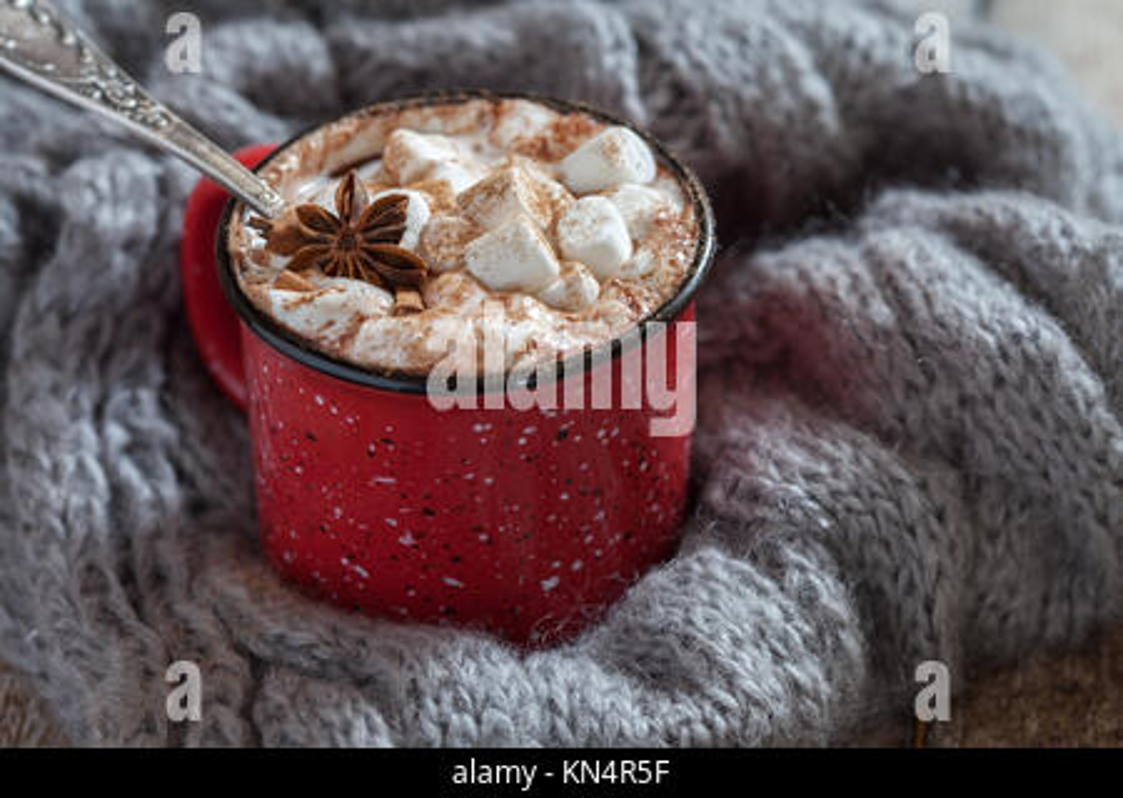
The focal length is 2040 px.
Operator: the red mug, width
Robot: 87 mm
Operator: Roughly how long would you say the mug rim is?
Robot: 83 mm
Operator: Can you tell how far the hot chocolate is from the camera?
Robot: 355 mm
